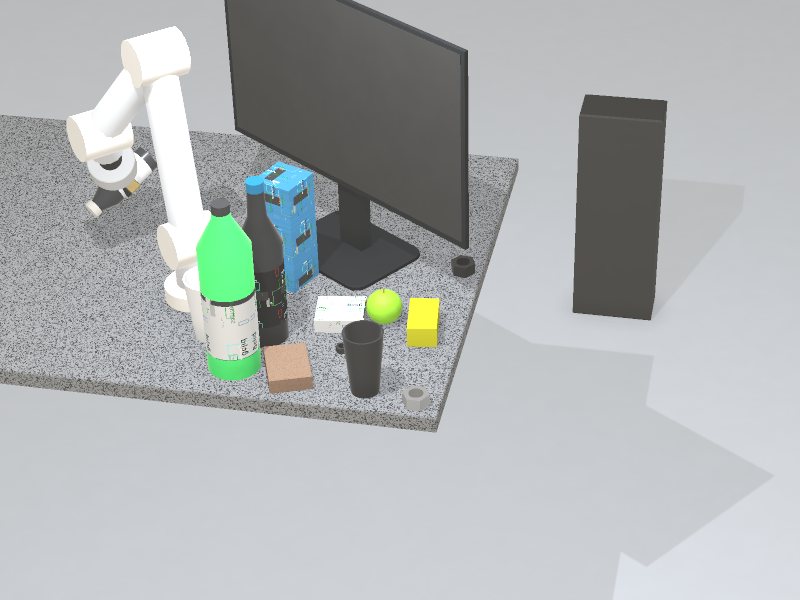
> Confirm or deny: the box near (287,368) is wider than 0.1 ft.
yes
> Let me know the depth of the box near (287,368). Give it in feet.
10.0 ft
